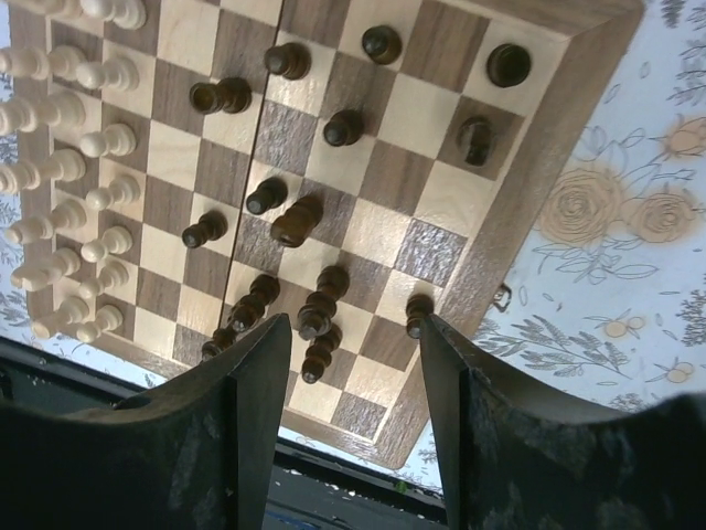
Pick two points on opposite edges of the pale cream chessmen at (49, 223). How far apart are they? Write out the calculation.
True span ≈ 4.2 cm
Opposite edges: (10, 241), (83, 209)
Span in pixels = √((83 - 10)² + (241 - 209)²) = 80 px
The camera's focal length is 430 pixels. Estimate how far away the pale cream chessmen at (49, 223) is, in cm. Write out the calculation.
Depth = focal length · true span / span in pixels = 430 · 4.2 / 80 = 22.6 cm
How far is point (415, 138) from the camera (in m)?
0.202
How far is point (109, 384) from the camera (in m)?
0.361
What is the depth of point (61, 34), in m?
0.218
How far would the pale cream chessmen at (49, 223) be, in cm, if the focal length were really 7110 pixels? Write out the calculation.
Depth = focal length · true span / span in pixels = 7110 · 4.2 / 80 = 373.3 cm
